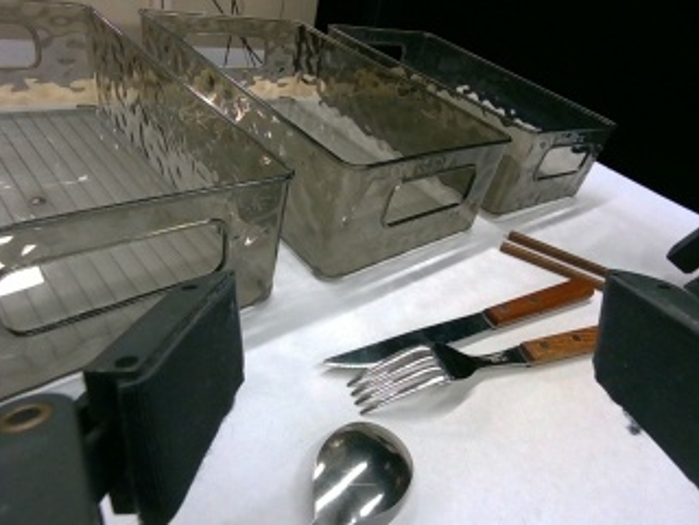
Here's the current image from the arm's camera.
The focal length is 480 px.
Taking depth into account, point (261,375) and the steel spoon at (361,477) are 6.5 centimeters apart.
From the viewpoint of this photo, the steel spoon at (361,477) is 18.8 centimeters away.
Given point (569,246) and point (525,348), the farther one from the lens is point (569,246).
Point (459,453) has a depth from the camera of 20.6 centimeters.
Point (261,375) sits 21.9 centimeters from the camera.
